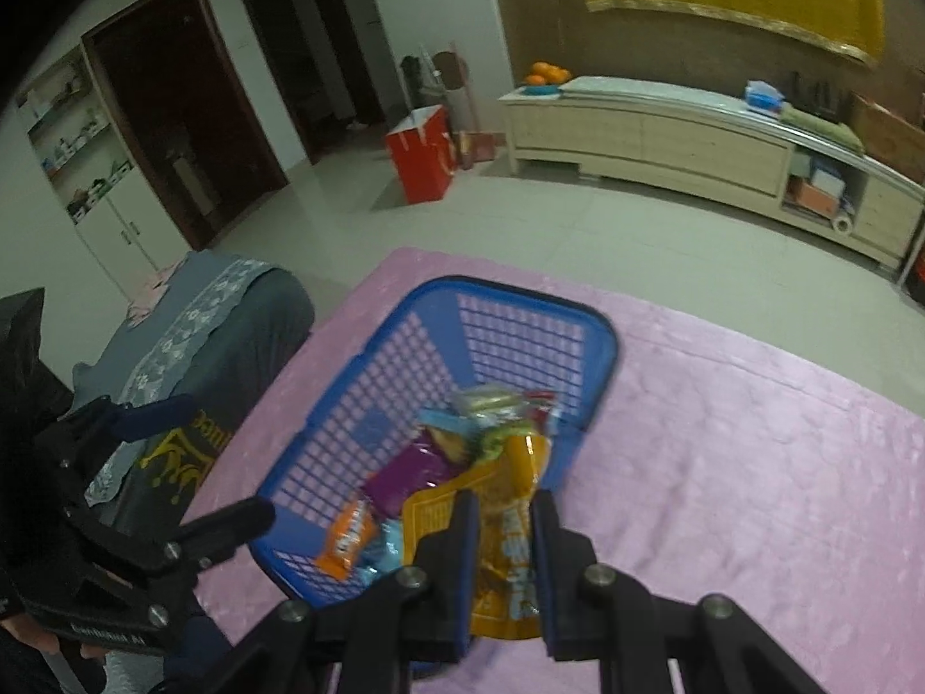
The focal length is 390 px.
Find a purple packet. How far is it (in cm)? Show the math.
Pixel: (420, 466)
Edges: (373, 505), (440, 451)
Span in pixels = √((440 - 373)² + (505 - 451)²) = 86 px
True span ≈ 6.7 cm
Distance = focal length × true span / span in pixels = 390 × 6.7 / 86 = 30.4 cm
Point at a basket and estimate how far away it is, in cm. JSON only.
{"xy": [459, 332], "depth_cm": 33.2}
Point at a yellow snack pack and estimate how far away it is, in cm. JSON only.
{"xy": [505, 610], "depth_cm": 11.1}
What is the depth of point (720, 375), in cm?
34.3
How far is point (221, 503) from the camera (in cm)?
35.0
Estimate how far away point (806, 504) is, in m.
0.26
